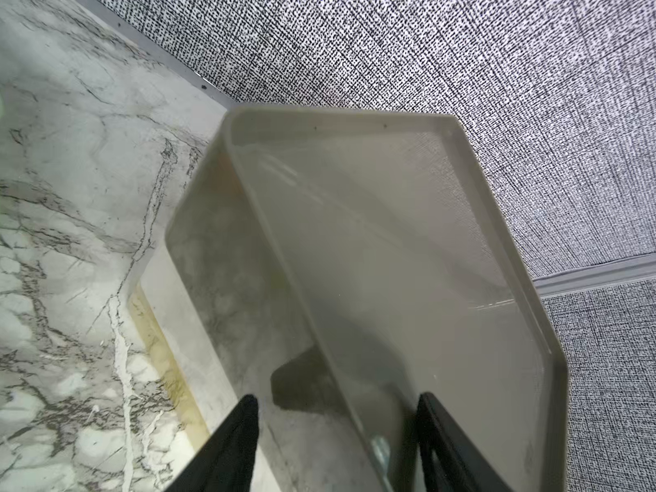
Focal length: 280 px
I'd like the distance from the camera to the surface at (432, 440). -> Roughly 0.078 metres.
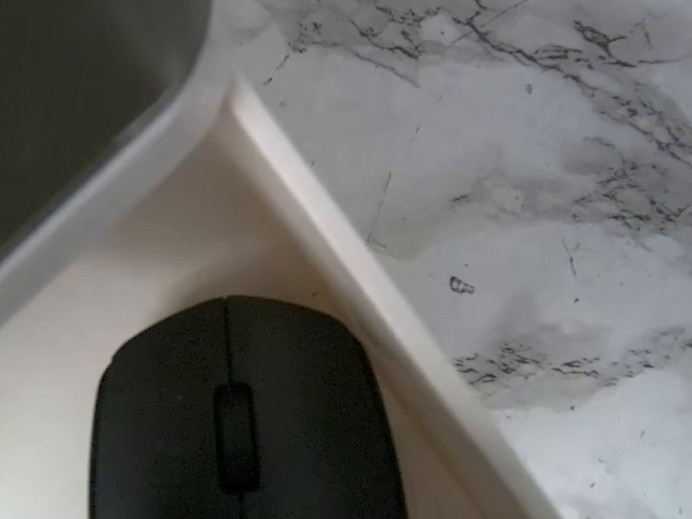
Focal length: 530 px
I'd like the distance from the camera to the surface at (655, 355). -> Roughly 0.195 metres.
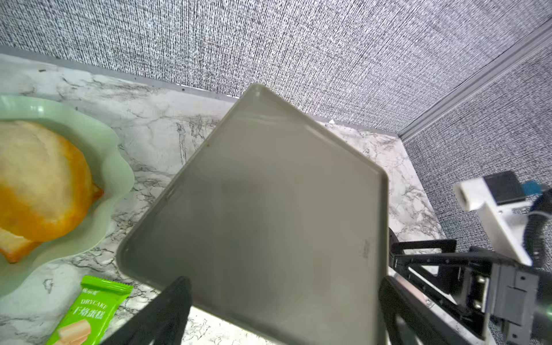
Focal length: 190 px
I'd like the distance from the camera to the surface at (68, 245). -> Roughly 0.220 metres.
